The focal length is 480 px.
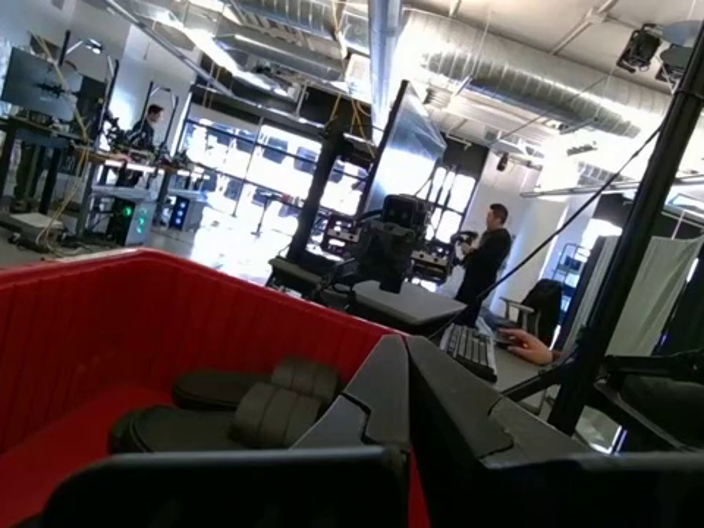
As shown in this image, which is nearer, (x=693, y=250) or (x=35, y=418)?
(x=35, y=418)

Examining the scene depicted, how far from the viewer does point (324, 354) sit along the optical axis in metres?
0.68

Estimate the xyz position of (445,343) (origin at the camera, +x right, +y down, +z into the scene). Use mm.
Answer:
(249, 213, 1259)

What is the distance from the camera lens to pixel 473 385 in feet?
0.25

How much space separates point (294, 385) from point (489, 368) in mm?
710

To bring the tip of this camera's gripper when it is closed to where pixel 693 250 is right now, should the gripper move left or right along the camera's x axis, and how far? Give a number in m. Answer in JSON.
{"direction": "right", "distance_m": 2.566}

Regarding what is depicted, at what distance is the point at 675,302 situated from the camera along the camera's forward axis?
3559mm

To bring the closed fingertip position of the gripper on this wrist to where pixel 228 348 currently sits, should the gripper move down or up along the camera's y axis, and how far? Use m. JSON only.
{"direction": "down", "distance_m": 0.103}

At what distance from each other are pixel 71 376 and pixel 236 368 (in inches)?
8.46

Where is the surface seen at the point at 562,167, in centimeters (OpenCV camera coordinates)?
(255.8, -116.5, 570.5)

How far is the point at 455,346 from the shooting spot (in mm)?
1255

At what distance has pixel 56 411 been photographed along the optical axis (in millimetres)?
526

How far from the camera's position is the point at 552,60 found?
14.428 feet

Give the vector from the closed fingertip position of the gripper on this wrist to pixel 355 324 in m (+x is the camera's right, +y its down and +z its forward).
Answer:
(-0.007, 0.067, 0.574)

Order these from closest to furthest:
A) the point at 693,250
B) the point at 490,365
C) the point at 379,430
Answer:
1. the point at 379,430
2. the point at 490,365
3. the point at 693,250

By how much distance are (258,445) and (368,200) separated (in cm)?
79.5

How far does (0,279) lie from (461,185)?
5824 millimetres

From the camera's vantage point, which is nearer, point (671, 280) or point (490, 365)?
point (490, 365)

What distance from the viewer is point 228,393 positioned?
62.8 cm

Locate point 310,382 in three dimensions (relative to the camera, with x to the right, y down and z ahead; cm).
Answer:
(-5.2, 14.8, 59.6)

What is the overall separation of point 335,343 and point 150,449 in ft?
0.98

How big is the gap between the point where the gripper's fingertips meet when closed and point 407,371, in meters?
0.03

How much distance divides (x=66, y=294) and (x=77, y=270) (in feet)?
0.09

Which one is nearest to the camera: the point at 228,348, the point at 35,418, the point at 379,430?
the point at 379,430

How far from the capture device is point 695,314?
10.874ft

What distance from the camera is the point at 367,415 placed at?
6.7 centimetres
